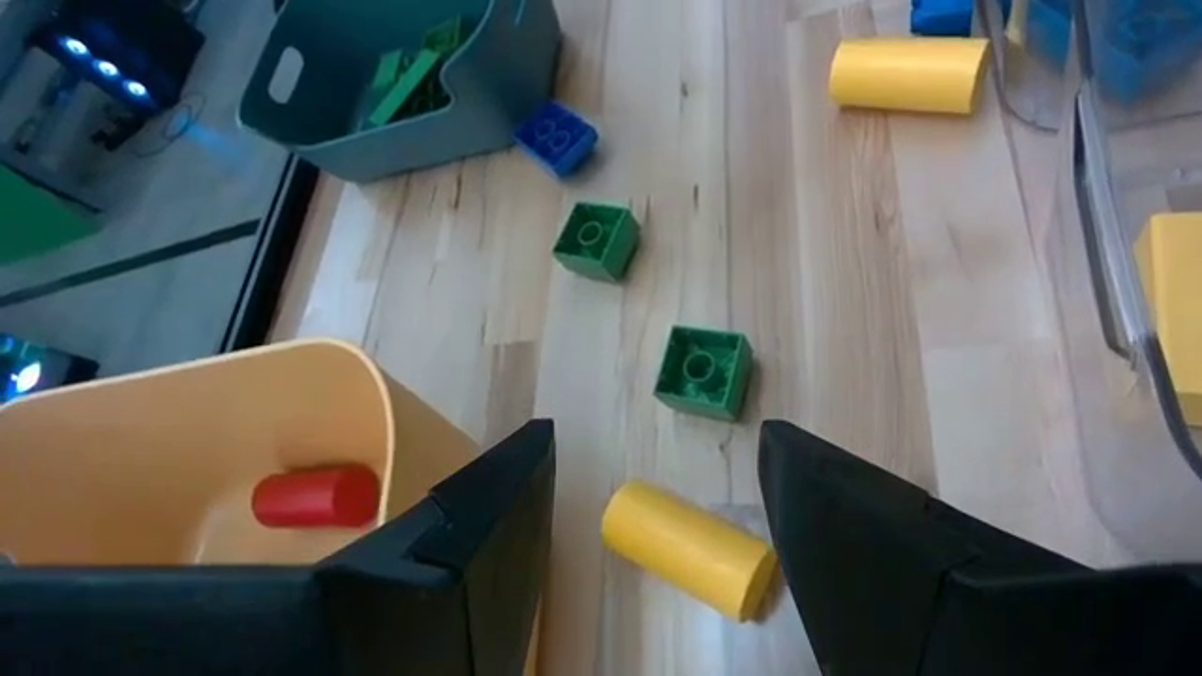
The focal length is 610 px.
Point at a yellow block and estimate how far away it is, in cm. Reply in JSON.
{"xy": [686, 545], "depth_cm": 21.9}
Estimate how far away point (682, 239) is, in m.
0.310
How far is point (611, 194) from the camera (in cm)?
34.3
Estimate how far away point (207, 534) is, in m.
0.351
